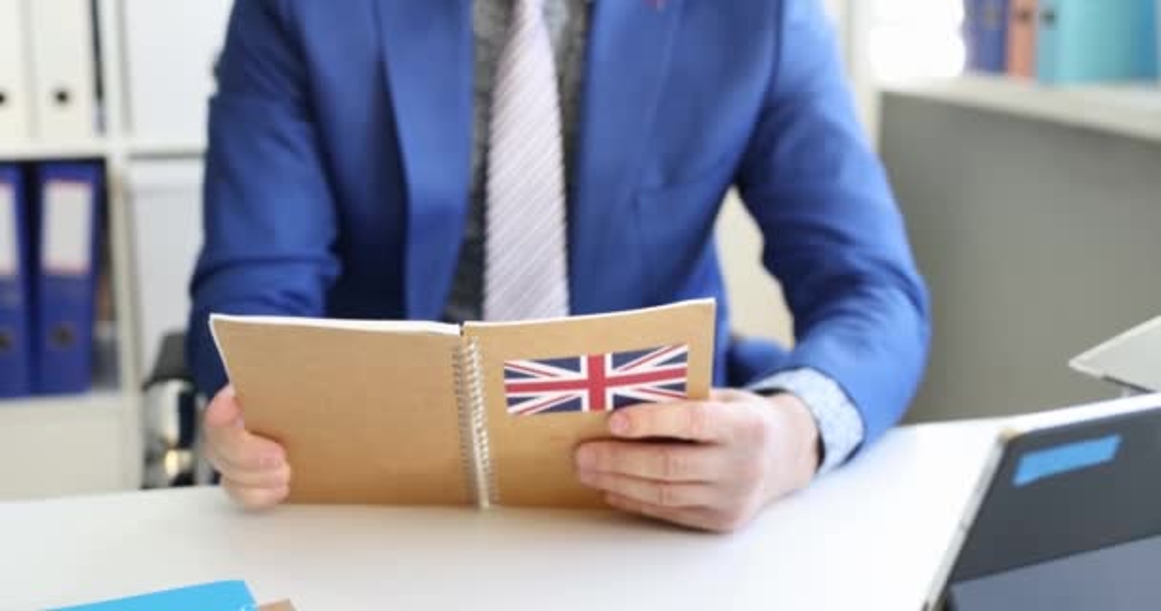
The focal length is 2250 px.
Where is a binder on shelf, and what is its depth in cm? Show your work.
Location: (67, 275)
Edges: (62, 392), (71, 165)
Size in the image = sqrt((71 - 62)^2 + (392 - 165)^2) = 227 px
True size ≈ 28.2 cm
Depth = focal length * true size / size in the image = 2250 * 28.2 / 227 = 279.5 cm
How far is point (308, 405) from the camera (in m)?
1.483
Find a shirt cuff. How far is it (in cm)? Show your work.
Location: (823, 411)
Edges: (785, 371), (856, 449)
Size in the image = sqrt((856 - 785)^2 + (449 - 371)^2) = 105 px
True size ≈ 7.5 cm
Depth = focal length * true size / size in the image = 2250 * 7.5 / 105 = 160.7 cm
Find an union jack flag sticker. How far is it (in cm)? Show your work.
Location: (596, 380)
Edges: (505, 392), (688, 371)
Size in the image = sqrt((688 - 505)^2 + (392 - 371)^2) = 184 px
True size ≈ 11.9 cm
Depth = focal length * true size / size in the image = 2250 * 11.9 / 184 = 145.5 cm
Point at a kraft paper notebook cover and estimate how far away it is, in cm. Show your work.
Location: (455, 400)
Edges: (245, 415), (711, 377)
Size in the image = sqrt((711 - 245)^2 + (415 - 377)^2) = 468 px
True size ≈ 30.4 cm
Depth = focal length * true size / size in the image = 2250 * 30.4 / 468 = 146.2 cm
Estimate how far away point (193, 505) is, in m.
1.571
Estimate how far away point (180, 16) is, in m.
2.738
